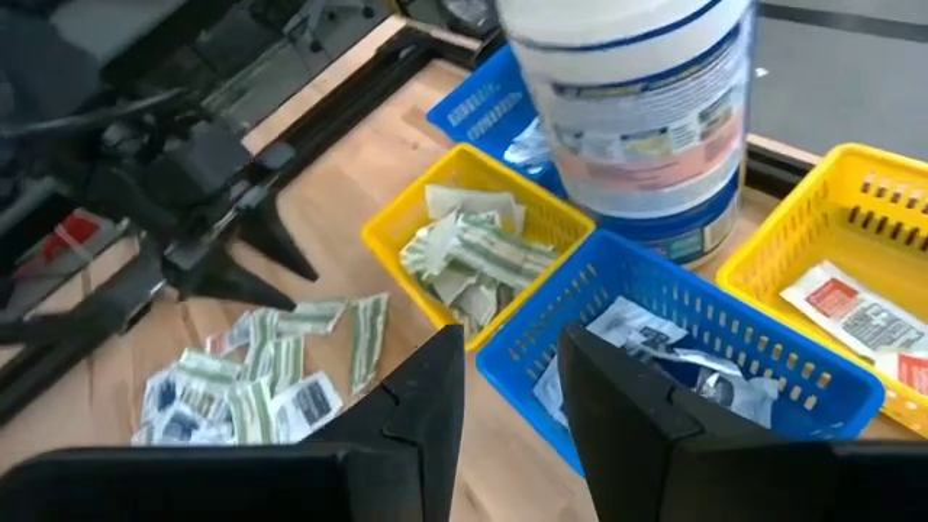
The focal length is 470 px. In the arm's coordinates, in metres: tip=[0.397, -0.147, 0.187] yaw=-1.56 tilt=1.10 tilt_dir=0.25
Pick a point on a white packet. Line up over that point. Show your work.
White packet: pixel (872, 325)
Where the gripper would land: (645, 502)
Error right in the image ≈ 0.133 m
Error up in the image ≈ 0.073 m
Image right, in the arm's axes = (cos(yaw), sin(yaw)) = (cos(-1.56), sin(-1.56)) = (0.011, -1.000)
Image up, in the arm's axes = (-sin(yaw), cos(yaw)) = (1.000, 0.011)
Move = error right × image right + error up × image up = 0.133 × (0.011, -1.000) + 0.073 × (1.000, 0.011) = (0.074, -0.132) m
Target = tip + move = (0.397, -0.147) + (0.074, -0.132) = (0.471, -0.279) m
Length of the move = √(0.074² + (-0.132)²) = 0.151 m
Lined up before the move (within 0.02 m)? 0.151 ≥ 0.02, so no
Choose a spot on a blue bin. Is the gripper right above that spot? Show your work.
Blue bin: pixel (830, 400)
Where the gripper would land: (645, 502)
Error right in the image ≈ 0.093 m
Error up in the image ≈ 0.030 m
Image right, in the arm's axes = (cos(yaw), sin(yaw)) = (cos(-1.56), sin(-1.56)) = (0.011, -1.000)
Image up, in the arm's axes = (-sin(yaw), cos(yaw)) = (1.000, 0.011)
Move = error right × image right + error up × image up = 0.093 × (0.011, -1.000) + 0.030 × (1.000, 0.011) = (0.031, -0.093) m
Target = tip + move = (0.397, -0.147) + (0.031, -0.093) = (0.428, -0.240) m
Length of the move = √(0.031² + (-0.093)²) = 0.098 m
Lined up (within 0.02 m)? 0.098 ≥ 0.02, so no
